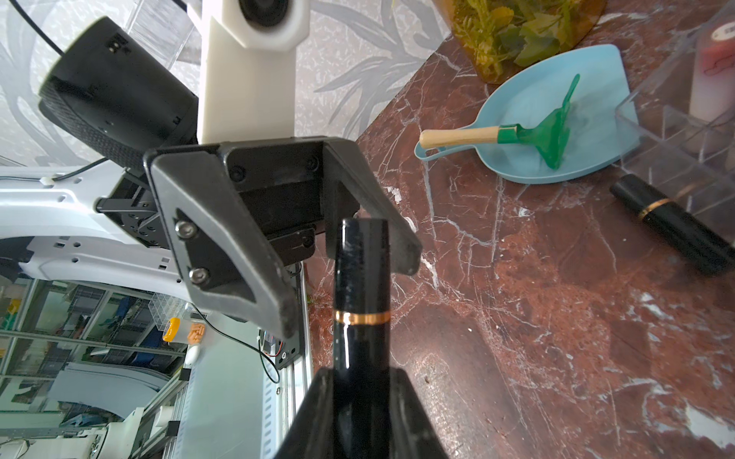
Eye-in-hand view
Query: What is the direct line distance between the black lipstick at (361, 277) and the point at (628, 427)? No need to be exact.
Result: Approx. 22 centimetres
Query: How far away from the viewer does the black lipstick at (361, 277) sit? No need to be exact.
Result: Approx. 8 centimetres
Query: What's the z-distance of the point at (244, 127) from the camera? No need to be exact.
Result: Approx. 13 centimetres
